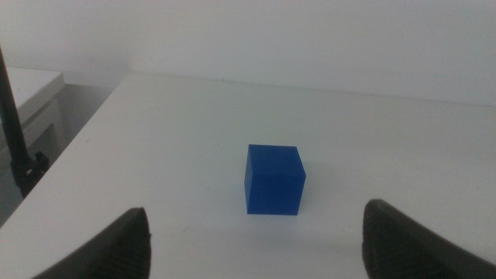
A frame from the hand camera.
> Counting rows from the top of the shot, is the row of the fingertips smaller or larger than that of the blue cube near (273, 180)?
larger
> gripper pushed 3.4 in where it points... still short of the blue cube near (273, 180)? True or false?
true
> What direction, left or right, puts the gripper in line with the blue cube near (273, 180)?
right
